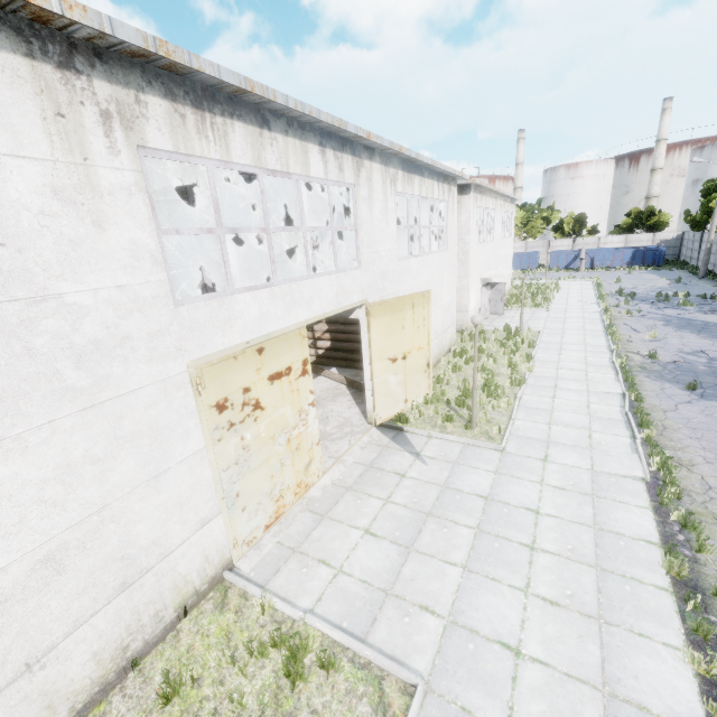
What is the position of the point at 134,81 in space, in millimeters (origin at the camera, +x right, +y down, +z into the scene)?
(-2803, -3477, 4496)

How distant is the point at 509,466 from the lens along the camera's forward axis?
896cm

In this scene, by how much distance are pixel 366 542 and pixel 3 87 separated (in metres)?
8.05

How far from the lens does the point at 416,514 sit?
7.65m

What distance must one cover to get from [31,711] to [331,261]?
19.5 meters

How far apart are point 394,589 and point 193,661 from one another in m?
3.18

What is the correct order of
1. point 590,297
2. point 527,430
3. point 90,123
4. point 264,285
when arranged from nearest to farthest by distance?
point 90,123 < point 264,285 < point 527,430 < point 590,297

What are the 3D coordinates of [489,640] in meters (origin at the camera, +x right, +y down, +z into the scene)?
(1.89, 4.08, 5.20)

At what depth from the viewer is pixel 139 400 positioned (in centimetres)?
491

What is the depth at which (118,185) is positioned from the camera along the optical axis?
4441mm

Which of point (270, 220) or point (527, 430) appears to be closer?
point (527, 430)

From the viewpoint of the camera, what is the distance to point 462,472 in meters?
8.89

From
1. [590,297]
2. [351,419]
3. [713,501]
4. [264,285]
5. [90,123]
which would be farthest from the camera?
[590,297]

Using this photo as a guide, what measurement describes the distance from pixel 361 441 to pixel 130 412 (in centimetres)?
667

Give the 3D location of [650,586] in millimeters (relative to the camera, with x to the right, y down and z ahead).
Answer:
(4697, 3669, 5770)

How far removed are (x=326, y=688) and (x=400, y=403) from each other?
776 cm

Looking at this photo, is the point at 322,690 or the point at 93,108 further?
the point at 322,690

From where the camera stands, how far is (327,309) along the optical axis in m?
8.55

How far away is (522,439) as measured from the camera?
33.0ft

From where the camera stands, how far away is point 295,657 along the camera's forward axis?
16.8 feet

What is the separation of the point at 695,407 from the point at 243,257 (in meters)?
23.9

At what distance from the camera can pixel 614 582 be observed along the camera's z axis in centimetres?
589

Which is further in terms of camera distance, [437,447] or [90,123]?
[437,447]
